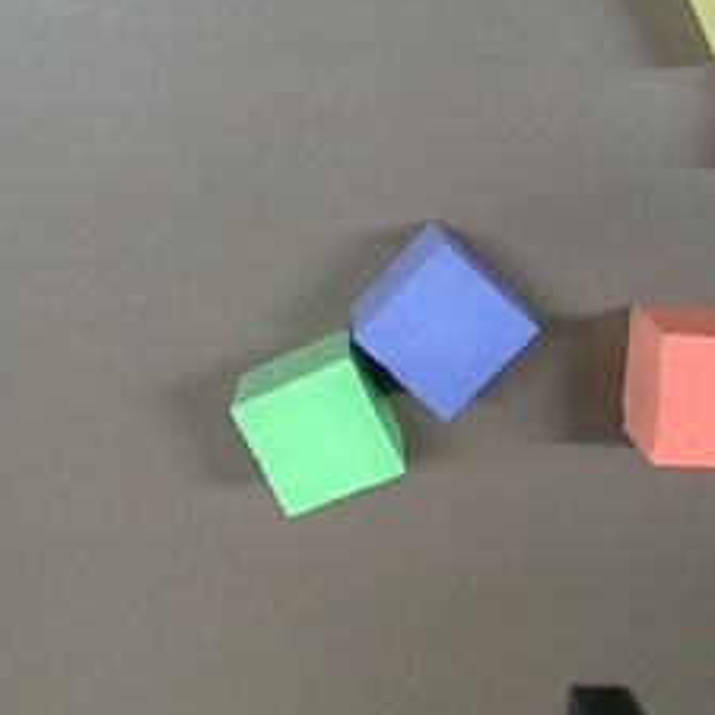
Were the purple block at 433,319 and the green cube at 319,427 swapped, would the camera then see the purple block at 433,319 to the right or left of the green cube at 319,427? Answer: left
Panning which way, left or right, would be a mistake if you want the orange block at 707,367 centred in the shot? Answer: left
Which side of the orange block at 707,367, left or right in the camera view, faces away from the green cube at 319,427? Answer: right
